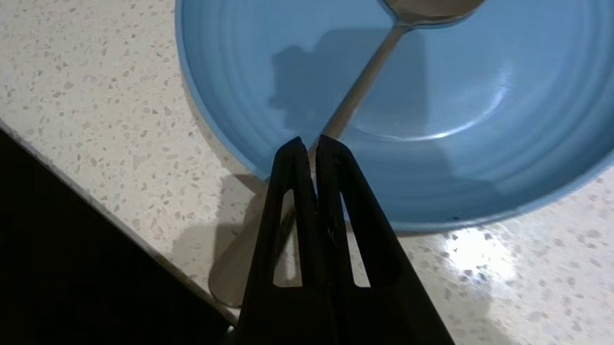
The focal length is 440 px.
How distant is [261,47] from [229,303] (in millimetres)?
106

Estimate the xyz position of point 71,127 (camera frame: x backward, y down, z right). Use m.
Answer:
(-0.196, -0.020, -0.108)

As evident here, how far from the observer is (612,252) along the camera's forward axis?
0.17 meters

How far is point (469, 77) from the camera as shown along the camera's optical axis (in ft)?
0.60

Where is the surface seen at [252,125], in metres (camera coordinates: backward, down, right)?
(-0.176, -0.018, -0.022)

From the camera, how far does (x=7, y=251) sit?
184mm

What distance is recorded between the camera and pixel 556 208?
0.568 feet

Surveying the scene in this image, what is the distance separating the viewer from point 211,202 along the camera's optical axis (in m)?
0.18

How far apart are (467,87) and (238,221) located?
10.6cm

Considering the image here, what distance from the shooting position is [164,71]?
0.20 m

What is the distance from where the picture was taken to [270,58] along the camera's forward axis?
188mm

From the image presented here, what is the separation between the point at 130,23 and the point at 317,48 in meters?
0.09

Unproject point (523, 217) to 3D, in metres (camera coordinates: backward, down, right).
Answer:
(-0.173, 0.017, 0.080)

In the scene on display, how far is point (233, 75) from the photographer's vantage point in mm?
182

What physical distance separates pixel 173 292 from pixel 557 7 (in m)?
0.19

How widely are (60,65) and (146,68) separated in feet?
0.14

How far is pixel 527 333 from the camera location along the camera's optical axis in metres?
0.17

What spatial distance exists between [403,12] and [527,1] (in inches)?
1.88
